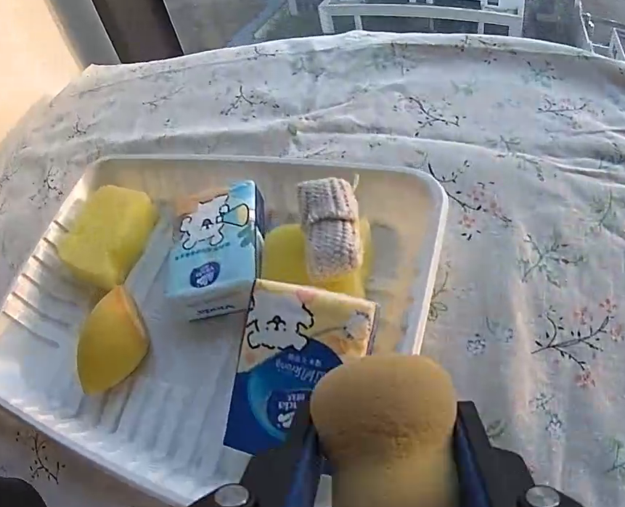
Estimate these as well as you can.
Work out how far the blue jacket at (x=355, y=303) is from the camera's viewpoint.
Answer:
No blue jacket in view, so I can't say.
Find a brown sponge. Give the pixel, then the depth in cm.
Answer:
(x=388, y=452), 9.1cm
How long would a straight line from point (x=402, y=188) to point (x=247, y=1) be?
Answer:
about 61.0cm
